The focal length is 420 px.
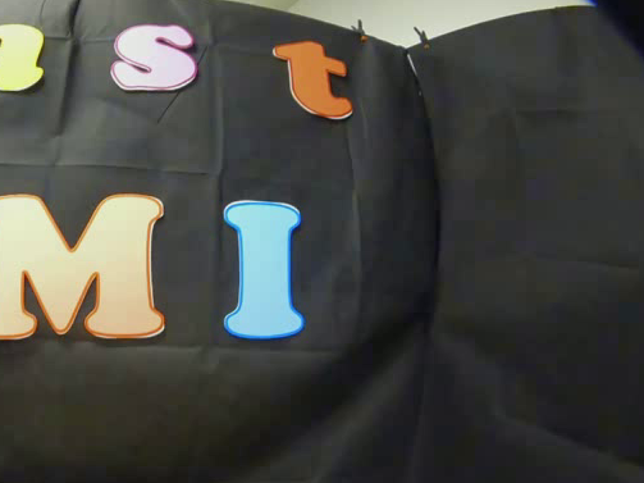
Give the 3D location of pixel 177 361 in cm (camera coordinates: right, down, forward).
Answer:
(-25.6, 24.4, 69.9)

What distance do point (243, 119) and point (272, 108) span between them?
8.3cm

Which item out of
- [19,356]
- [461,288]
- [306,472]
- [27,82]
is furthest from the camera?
[461,288]

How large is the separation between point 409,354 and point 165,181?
0.69 meters

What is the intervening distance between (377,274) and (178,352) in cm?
47.8

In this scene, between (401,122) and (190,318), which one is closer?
(190,318)

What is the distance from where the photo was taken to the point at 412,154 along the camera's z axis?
43.03 inches

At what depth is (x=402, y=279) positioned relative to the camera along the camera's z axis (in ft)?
3.25

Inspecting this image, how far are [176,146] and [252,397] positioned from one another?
572 millimetres

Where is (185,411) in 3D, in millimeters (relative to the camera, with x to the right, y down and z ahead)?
(-241, 355, 693)

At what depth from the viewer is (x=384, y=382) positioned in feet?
3.11

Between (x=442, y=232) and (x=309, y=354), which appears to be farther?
(x=442, y=232)

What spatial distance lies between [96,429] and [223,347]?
297mm

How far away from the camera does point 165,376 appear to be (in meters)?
0.68

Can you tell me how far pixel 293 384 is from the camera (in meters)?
0.81

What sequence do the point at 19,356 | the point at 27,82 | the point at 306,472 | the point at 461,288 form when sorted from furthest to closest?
the point at 461,288 > the point at 306,472 > the point at 27,82 > the point at 19,356

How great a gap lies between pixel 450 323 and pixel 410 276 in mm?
164

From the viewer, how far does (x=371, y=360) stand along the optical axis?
932 millimetres

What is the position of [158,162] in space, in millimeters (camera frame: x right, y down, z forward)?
(-292, -180, 759)

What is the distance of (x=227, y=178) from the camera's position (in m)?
0.82

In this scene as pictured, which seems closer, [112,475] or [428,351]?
[112,475]

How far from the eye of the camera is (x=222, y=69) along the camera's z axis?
2.902 ft

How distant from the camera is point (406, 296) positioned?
0.99 meters
